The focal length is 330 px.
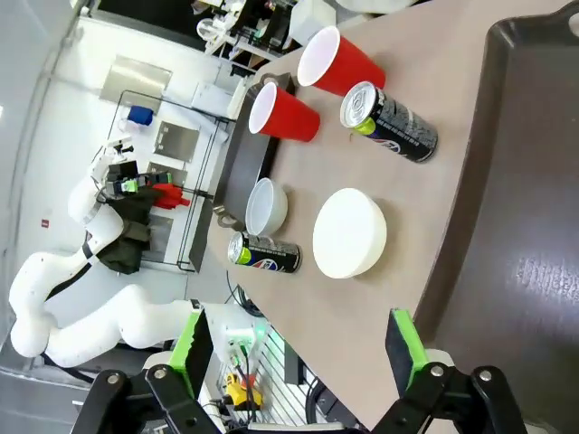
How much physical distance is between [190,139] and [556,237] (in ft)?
14.002

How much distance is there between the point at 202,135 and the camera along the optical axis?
4.069 m

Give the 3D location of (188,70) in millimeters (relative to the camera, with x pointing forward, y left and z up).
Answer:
(3788, 1363, 1996)

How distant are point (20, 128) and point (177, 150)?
82.87 inches

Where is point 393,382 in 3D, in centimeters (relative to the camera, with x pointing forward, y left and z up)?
(33.6, -11.4, -18.2)

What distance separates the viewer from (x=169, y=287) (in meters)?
4.276

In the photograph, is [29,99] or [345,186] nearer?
[345,186]

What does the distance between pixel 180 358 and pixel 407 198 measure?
33.8cm

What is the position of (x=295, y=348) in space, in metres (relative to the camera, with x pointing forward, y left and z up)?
(0.509, -0.002, -0.202)

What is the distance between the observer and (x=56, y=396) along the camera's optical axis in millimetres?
2604

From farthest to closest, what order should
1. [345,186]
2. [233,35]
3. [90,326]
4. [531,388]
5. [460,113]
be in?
[233,35]
[90,326]
[345,186]
[460,113]
[531,388]

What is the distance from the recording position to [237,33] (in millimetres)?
2557

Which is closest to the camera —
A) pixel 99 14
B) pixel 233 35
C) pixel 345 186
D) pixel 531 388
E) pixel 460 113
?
pixel 531 388

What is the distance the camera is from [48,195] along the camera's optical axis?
3.491 meters

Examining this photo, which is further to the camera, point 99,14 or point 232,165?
point 99,14

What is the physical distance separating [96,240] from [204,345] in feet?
2.835

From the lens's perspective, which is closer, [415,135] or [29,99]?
[415,135]

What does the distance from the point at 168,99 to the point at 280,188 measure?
153.16 inches

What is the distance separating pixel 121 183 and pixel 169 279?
3907 millimetres

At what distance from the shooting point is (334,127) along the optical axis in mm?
541

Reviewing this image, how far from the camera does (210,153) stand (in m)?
4.181

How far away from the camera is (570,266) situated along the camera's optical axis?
20.1 centimetres

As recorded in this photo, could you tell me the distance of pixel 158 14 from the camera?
3398 mm
